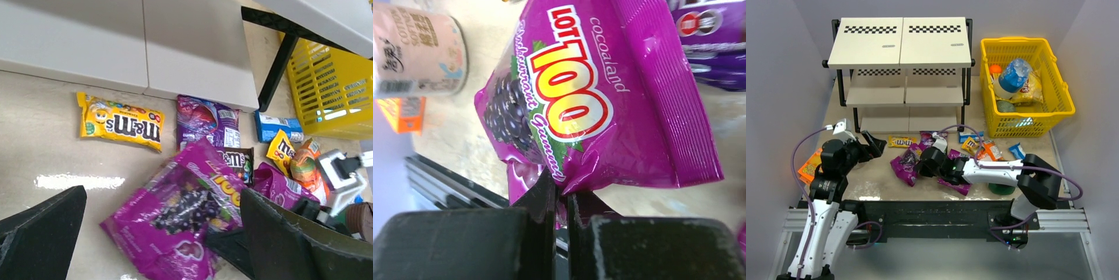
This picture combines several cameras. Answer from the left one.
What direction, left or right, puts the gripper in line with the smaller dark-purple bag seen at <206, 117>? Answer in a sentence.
Relative to the gripper, the smaller dark-purple bag seen at <206, 117> is on the right.

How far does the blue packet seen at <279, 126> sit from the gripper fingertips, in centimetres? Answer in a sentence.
Measured at the fingertips, my distance to the blue packet seen at <279, 126> is 44.1 cm.

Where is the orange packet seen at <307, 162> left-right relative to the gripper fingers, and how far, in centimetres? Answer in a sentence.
The left/right gap between the gripper fingers and the orange packet seen at <307, 162> measures 25.4 cm to the right.

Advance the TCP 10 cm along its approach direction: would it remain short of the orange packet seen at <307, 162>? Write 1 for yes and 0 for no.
1

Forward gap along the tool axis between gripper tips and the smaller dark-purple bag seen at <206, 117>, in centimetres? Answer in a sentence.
The remaining forward travel before the fingers are even with the smaller dark-purple bag seen at <206, 117> is 23.3 cm.

